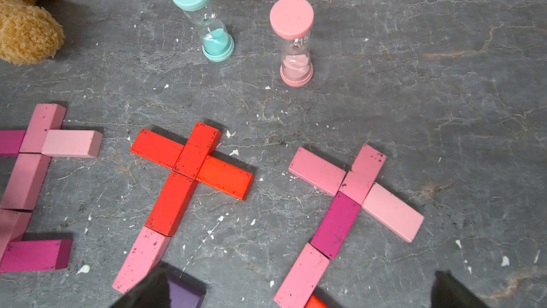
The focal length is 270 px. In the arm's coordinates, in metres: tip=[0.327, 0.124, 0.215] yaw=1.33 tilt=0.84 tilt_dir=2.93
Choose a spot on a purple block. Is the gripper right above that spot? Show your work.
Purple block: pixel (340, 218)
Where the gripper would land: (310, 258)
Offset right in the image ≈ 0.032 m
Offset up in the image ≈ 0.036 m
Image right, in the arm's axes = (cos(yaw), sin(yaw)) = (cos(1.33), sin(1.33)) = (0.238, 0.971)
Image up, in the arm's axes = (-sin(yaw), cos(yaw)) = (-0.971, 0.238)
Move = offset right × image right + offset up × image up = 0.032 × (0.238, 0.971) + 0.036 × (-0.971, 0.238) = (-0.027, 0.040) m
Goal = tip + move = (0.327, 0.124) + (-0.027, 0.040) = (0.300, 0.164) m
Distance to move = √((-0.027)² + 0.040²) = 0.048 m
Lined up (within 0.02 m)? 0.048 ≥ 0.02, so no
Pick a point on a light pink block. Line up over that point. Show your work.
Light pink block: pixel (311, 168)
Where the gripper would land: (310, 258)
Offset right in the image ≈ 0.001 m
Offset up in the image ≈ 0.087 m
Image right, in the arm's axes = (cos(yaw), sin(yaw)) = (cos(1.33), sin(1.33)) = (0.238, 0.971)
Image up, in the arm's axes = (-sin(yaw), cos(yaw)) = (-0.971, 0.238)
Move = offset right × image right + offset up × image up = 0.001 × (0.238, 0.971) + 0.087 × (-0.971, 0.238) = (-0.084, 0.022) m
Goal = tip + move = (0.327, 0.124) + (-0.084, 0.022) = (0.243, 0.146) m
Distance to move = √((-0.084)² + 0.022²) = 0.087 m
Lined up before the move (within 0.02 m)? 0.087 ≥ 0.02, so no
